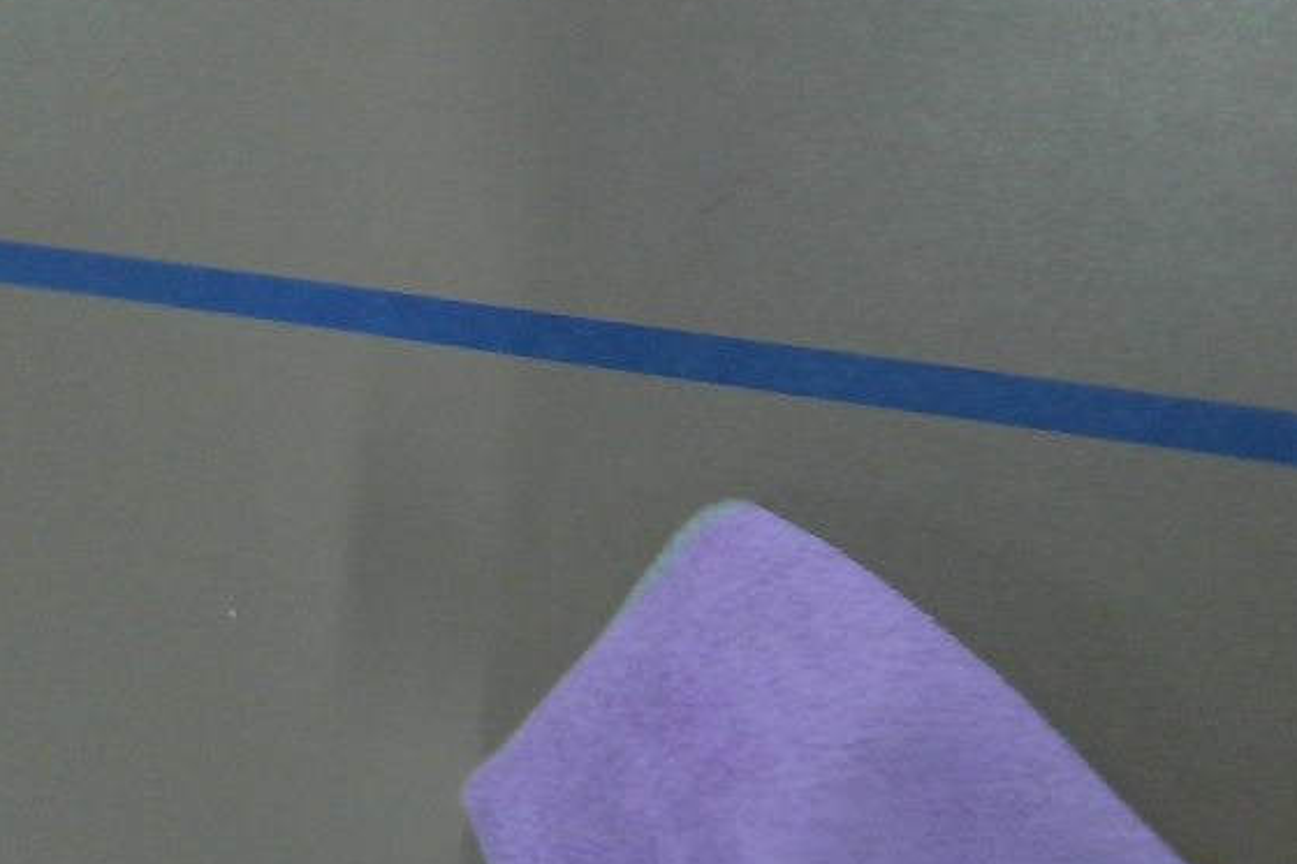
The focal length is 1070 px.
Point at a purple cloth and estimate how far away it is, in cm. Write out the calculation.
Pixel: (790, 844)
Opposite edges: (466, 789), (1110, 789)
Apparent size = 1110 − 466 = 644 px
Physical size ≈ 11.8 cm
Distance = focal length × physical size / apparent size = 1070 × 11.8 / 644 = 19.6 cm
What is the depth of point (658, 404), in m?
0.225
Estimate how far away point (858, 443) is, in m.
0.217
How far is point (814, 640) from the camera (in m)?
0.189
